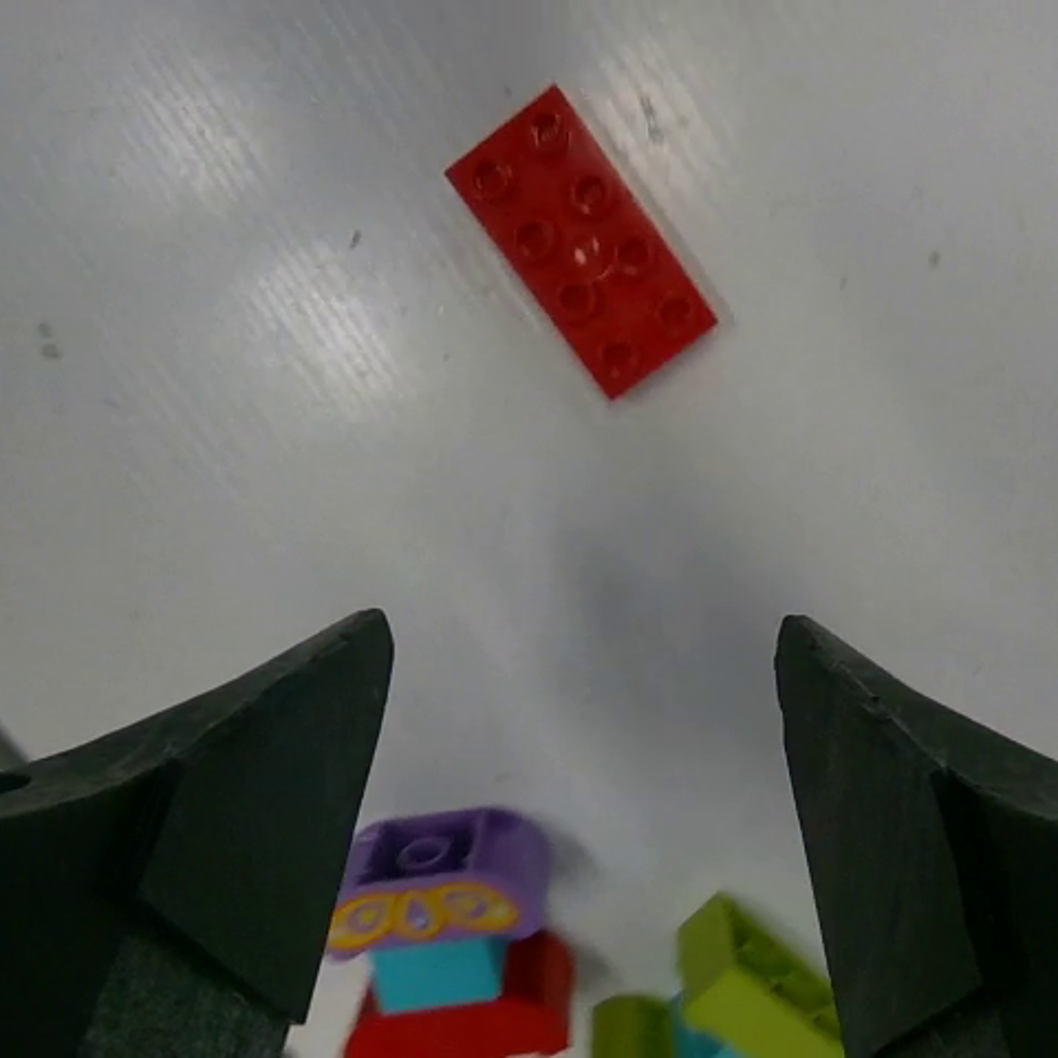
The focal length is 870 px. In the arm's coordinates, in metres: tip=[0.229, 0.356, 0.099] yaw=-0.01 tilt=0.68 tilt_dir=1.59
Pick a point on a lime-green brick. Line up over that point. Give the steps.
Lime-green brick: at (629, 1023)
Spot straight below the gripper: (602, 536)
Error right in the image ~ 0.008 m
Error up in the image ~ -0.148 m
Image right, in the arm's axes = (cos(yaw), sin(yaw)) = (cos(-0.01), sin(-0.01)) = (1.000, -0.010)
Image up, in the arm's axes = (-sin(yaw), cos(yaw)) = (0.010, 1.000)
Move = error right * image right + error up * image up = 0.008 * (1.000, -0.010) + (-0.148) * (0.010, 1.000) = (0.007, -0.148) m
Target = tip + move = (0.229, 0.356) + (0.007, -0.148) = (0.236, 0.208) m
Distance to move = sqrt(0.007**2 + (-0.148)**2) = 0.148 m
Already lined up (within 0.02 m)? 0.148 >= 0.02, so no
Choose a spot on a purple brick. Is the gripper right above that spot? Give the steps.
Purple brick: at (448, 876)
Spot straight below the gripper: (602, 536)
Error right in the image ~ -0.037 m
Error up in the image ~ -0.082 m
Image right, in the arm's axes = (cos(yaw), sin(yaw)) = (cos(-0.01), sin(-0.01)) = (1.000, -0.010)
Image up, in the arm's axes = (-sin(yaw), cos(yaw)) = (0.010, 1.000)
Move = error right * image right + error up * image up = -0.037 * (1.000, -0.010) + (-0.082) * (0.010, 1.000) = (-0.038, -0.082) m
Target = tip + move = (0.229, 0.356) + (-0.038, -0.082) = (0.191, 0.274) m
Distance to move = sqrt((-0.038)**2 + (-0.082)**2) = 0.090 m
Lined up (within 0.02 m)? 0.090 >= 0.02, so no
